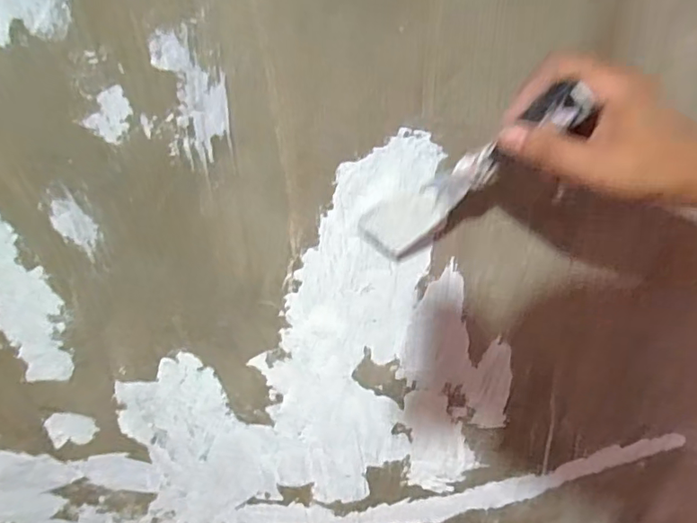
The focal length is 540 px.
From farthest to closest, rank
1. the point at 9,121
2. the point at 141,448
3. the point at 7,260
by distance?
the point at 141,448 → the point at 7,260 → the point at 9,121

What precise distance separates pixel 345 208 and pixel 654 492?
0.659 m

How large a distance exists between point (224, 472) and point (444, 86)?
52.0 centimetres

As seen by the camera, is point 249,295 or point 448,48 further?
point 249,295

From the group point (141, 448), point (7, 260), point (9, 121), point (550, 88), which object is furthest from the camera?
point (141, 448)

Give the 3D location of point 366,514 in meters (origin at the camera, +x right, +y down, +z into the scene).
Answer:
(0.025, 0.347, 0.746)

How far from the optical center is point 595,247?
0.525 m

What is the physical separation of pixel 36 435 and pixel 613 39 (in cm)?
69.8

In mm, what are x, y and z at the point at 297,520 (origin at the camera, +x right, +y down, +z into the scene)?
(-69, 352, 739)

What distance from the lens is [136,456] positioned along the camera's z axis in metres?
0.643

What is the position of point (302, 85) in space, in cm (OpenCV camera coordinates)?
(-3.6, -13.5, 41.8)

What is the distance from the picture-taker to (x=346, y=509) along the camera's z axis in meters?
0.736

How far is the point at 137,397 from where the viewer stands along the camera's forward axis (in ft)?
1.932

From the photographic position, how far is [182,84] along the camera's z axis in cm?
40.9

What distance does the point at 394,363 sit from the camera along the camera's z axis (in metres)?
0.588

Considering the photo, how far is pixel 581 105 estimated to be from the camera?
1.117 feet

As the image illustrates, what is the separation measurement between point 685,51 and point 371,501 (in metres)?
0.623

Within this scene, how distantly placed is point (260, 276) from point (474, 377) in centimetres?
27.3

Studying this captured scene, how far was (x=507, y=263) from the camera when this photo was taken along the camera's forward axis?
52.7cm

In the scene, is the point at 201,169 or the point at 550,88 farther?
the point at 201,169

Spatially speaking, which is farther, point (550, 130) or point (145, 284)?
point (145, 284)

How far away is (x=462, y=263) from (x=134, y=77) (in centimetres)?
32.5

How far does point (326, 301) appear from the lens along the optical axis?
53.6 cm
